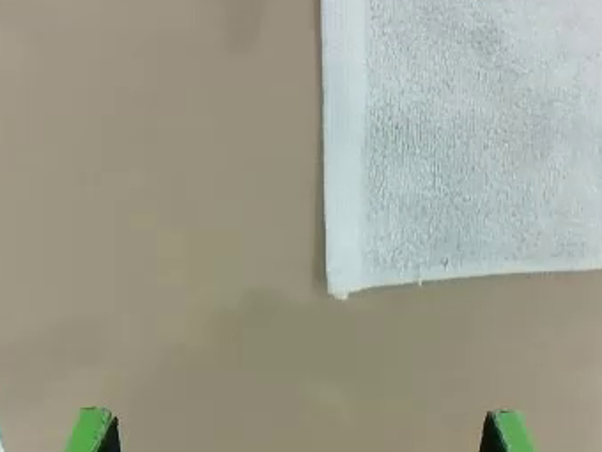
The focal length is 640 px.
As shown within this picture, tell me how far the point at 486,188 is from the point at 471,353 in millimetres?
81

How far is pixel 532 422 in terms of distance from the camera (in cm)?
31.7

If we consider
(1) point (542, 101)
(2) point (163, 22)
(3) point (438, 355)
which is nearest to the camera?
(2) point (163, 22)

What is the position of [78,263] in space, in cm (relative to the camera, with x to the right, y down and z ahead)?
(-9.1, 1.5, 25.3)

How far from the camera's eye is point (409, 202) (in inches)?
10.58

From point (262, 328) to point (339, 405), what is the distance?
0.181 ft

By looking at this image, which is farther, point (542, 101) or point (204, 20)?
point (542, 101)

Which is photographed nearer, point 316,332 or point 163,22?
point 163,22

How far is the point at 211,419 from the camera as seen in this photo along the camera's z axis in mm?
284

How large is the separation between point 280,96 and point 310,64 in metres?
0.02

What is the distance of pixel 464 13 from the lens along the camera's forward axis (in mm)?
249

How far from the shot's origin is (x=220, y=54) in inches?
9.43

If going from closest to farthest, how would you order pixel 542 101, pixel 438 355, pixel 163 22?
pixel 163 22
pixel 542 101
pixel 438 355

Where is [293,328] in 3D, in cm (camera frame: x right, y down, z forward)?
(-0.3, 4.5, 27.7)

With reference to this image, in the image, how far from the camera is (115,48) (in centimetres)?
23.2

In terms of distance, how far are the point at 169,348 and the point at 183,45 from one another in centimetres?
12.7

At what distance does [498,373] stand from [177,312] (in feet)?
0.52

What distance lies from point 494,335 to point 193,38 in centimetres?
19.3

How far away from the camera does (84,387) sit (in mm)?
269

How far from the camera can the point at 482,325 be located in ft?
0.96

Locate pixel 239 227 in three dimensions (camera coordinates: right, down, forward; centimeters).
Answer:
(-2.5, 0.1, 26.0)

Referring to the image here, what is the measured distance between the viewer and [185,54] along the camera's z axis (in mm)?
237

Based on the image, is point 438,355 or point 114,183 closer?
point 114,183
